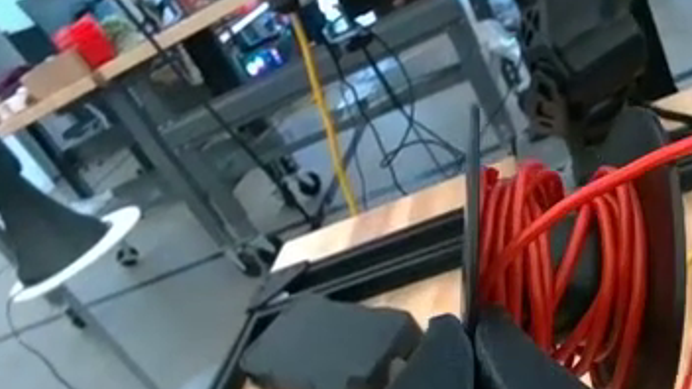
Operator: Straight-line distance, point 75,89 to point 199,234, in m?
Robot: 1.210m.
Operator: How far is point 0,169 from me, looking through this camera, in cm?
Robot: 169.8cm.
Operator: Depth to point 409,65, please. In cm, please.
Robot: 223.5cm.
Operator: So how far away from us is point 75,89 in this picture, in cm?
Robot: 244.0cm.
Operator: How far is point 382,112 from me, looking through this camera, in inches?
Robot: 85.6in.
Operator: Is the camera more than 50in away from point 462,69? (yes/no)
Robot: Yes.
